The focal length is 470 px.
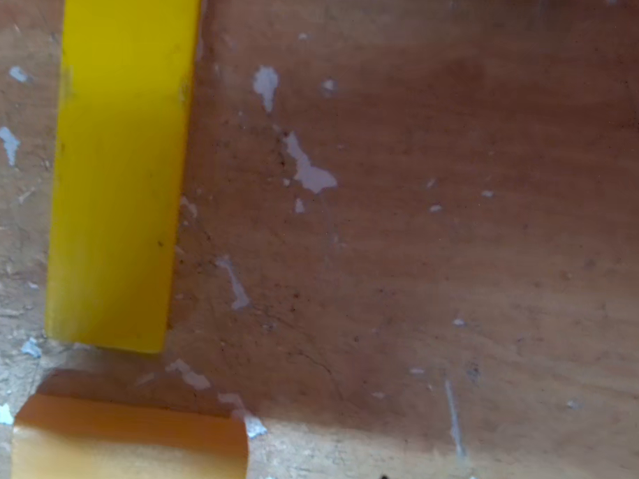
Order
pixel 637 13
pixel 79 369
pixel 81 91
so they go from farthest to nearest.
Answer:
pixel 637 13 → pixel 79 369 → pixel 81 91

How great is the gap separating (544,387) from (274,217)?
8.2 centimetres

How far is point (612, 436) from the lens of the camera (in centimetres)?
15.2

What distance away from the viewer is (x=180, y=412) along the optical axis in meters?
0.123

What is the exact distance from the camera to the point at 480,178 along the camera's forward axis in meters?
0.134

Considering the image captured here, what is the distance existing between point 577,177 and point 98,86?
0.382 ft

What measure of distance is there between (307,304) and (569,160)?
0.228 feet

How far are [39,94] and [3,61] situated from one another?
1.2cm

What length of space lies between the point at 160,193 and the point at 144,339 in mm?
33

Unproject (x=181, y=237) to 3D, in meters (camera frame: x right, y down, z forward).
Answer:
(-0.036, -0.001, 0.119)

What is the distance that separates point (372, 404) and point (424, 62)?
0.082m

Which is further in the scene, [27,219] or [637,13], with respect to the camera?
[637,13]

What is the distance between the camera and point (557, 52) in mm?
134

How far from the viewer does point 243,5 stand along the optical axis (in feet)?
0.377

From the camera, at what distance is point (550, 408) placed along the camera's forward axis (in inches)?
5.79

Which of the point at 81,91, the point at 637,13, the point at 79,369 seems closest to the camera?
the point at 81,91

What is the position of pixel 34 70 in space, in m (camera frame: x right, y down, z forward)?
(-0.071, -0.040, 0.104)

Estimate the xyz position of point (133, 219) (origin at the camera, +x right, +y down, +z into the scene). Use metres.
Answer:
(-0.043, -0.005, 0.101)

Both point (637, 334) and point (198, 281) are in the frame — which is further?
point (637, 334)

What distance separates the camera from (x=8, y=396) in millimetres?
113

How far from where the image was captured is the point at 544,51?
133 mm

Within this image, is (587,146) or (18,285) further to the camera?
(587,146)

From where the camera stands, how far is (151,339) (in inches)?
4.17
